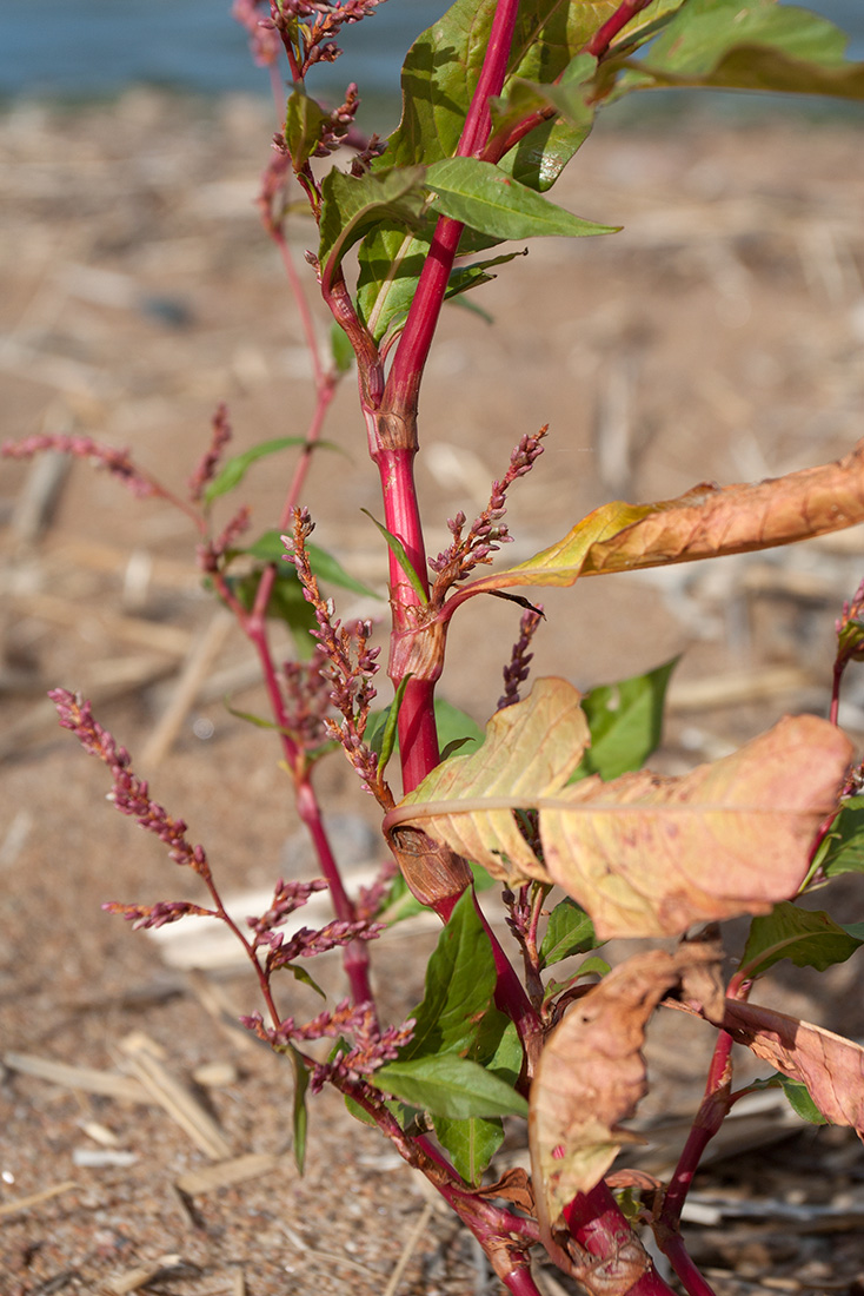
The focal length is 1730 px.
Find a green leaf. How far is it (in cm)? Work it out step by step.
Pixel: (499, 203)
Opposite edges: (426, 177), (613, 232)
Size in the image = √((613 − 426)² + (232 − 177)²) = 195 px
Physical size ≈ 4.0 cm
Depth = focal length × physical size / size in the image = 1730 × 4.0 / 195 = 35.5 cm
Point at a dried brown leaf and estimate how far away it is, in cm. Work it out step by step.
Pixel: (635, 819)
Opposite edges: (401, 804), (817, 827)
Size in the image = √((817 − 401)² + (827 − 804)²) = 417 px
Physical size ≈ 8.5 cm
Depth = focal length × physical size / size in the image = 1730 × 8.5 / 417 = 35.3 cm
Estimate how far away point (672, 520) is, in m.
0.361
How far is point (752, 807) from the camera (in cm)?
34.0
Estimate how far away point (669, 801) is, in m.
0.353
